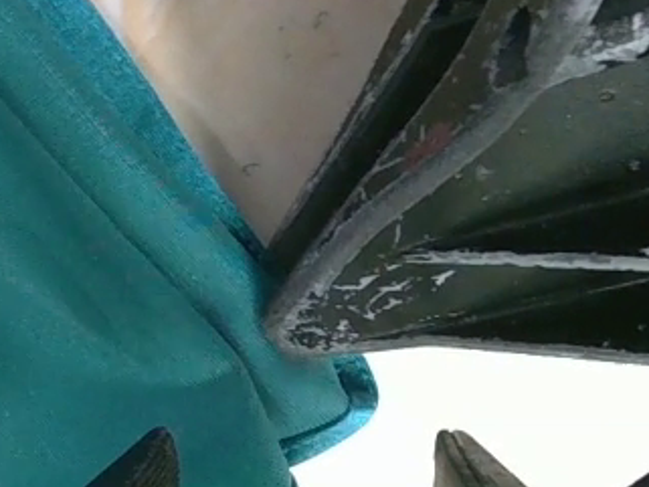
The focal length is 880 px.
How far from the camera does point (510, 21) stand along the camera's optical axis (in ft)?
0.34

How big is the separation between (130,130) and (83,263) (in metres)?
0.03

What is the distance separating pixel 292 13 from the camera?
0.506 ft

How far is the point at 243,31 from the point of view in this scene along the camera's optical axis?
15.2 centimetres

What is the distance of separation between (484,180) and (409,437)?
92mm

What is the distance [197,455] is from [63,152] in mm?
61

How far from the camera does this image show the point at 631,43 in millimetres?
95

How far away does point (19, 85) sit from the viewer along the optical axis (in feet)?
0.46

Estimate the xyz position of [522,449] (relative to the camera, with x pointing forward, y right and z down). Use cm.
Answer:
(21.4, 4.9, 5.1)

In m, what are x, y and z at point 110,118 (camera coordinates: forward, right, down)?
(0.145, -0.035, -0.020)

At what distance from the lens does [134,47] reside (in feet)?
0.48

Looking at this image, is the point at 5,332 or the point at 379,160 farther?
the point at 5,332

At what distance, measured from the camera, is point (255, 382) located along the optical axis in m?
0.17

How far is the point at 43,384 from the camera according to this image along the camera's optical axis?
0.16 meters

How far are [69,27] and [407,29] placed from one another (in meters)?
0.05

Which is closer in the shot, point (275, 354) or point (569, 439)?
point (275, 354)

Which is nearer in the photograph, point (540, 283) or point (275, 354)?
point (540, 283)

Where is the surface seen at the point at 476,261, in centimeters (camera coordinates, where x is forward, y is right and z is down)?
(13.4, 2.3, 0.3)

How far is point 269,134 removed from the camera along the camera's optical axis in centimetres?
16.1

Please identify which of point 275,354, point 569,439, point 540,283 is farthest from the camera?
point 569,439

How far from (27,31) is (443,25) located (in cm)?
6.4

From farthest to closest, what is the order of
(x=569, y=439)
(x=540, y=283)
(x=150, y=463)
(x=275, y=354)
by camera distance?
(x=569, y=439) → (x=275, y=354) → (x=540, y=283) → (x=150, y=463)

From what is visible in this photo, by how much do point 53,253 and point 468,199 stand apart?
0.236ft
